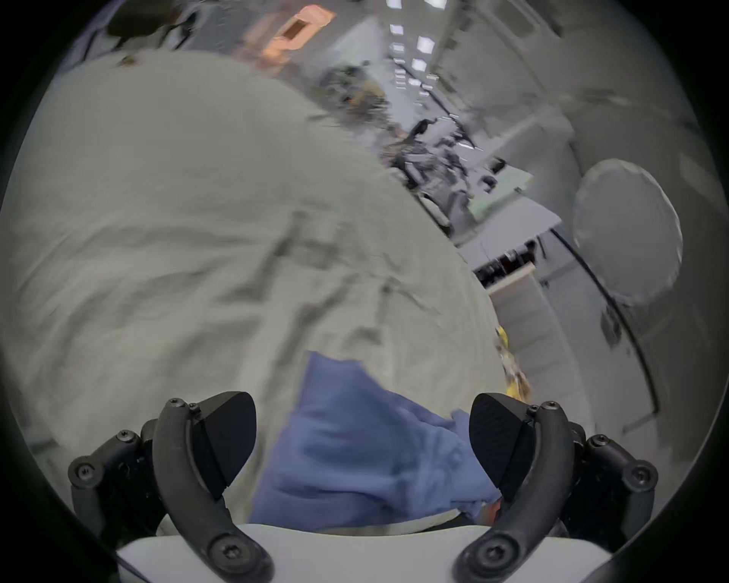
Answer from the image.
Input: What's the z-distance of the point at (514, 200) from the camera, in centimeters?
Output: Depth: 325.8 centimeters.
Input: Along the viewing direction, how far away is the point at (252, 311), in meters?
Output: Around 0.172 meters.
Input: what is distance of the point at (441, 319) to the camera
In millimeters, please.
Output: About 488 millimeters.
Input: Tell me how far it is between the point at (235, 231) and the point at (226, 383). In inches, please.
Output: Close to 5.9 inches.
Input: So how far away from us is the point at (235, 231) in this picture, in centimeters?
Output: Its depth is about 19.3 centimeters.
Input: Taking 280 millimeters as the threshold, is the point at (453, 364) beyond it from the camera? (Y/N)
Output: Y
